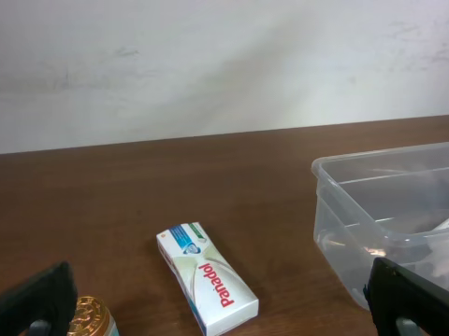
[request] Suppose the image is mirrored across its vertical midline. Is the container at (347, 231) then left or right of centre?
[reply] left
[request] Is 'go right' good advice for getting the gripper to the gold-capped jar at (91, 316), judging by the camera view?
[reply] no
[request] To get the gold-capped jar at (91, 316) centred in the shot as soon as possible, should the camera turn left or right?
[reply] left
